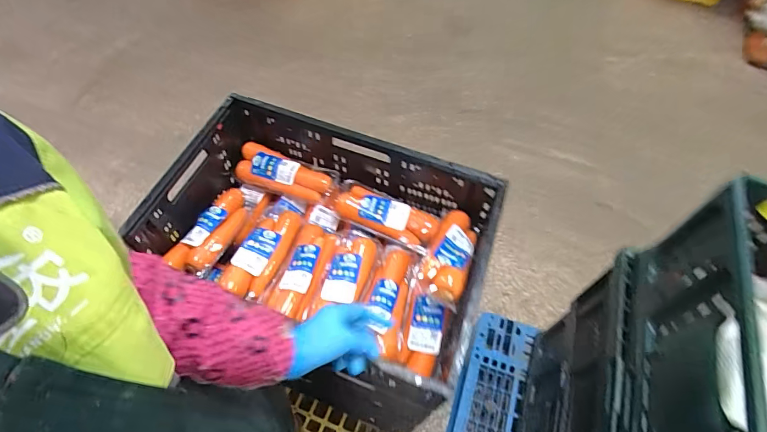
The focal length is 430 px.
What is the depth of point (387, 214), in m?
0.882
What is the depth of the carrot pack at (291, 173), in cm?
96.5
